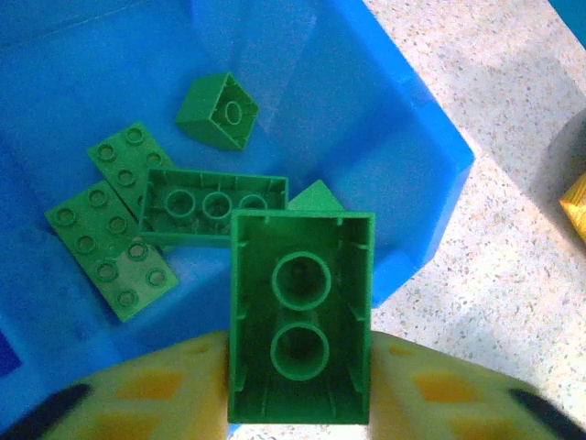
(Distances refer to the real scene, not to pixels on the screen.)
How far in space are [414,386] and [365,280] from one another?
0.03 meters

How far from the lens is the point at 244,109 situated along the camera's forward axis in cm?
21.0

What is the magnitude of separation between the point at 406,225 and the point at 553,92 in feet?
0.85

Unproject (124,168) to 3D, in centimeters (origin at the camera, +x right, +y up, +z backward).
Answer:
(-8.3, 2.5, -17.5)

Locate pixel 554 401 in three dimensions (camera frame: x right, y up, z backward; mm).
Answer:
(180, -125, -243)

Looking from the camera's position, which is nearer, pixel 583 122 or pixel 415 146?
pixel 415 146

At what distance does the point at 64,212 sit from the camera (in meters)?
0.17

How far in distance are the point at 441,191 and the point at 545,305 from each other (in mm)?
194

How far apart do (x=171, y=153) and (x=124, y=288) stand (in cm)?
8.1

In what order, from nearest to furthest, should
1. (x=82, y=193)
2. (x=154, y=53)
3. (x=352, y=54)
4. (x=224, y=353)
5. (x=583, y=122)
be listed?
(x=224, y=353)
(x=352, y=54)
(x=82, y=193)
(x=154, y=53)
(x=583, y=122)

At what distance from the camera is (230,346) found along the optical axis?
7.9 cm

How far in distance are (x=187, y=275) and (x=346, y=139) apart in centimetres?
11.0

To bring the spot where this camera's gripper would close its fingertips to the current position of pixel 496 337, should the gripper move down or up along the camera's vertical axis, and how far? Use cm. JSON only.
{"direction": "down", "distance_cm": 4.7}

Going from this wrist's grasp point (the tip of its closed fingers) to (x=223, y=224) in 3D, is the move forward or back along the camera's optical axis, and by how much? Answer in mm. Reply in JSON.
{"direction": "forward", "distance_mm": 72}

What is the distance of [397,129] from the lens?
0.14m

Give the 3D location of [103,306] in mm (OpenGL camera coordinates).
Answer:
(-87, -40, -161)

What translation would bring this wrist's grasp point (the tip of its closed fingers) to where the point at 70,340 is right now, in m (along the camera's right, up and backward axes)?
(-0.067, -0.001, -0.011)

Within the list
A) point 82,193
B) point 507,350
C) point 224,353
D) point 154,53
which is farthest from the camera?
point 507,350

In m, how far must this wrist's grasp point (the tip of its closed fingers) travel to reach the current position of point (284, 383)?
0.01

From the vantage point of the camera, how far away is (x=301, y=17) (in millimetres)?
143

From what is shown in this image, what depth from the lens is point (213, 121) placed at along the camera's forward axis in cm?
19.9

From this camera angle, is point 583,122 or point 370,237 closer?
point 370,237

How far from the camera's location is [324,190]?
19.3 cm

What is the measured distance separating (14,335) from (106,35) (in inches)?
7.56

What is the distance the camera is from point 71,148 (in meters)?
0.19

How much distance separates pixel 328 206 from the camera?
0.19 m

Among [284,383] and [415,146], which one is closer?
[284,383]
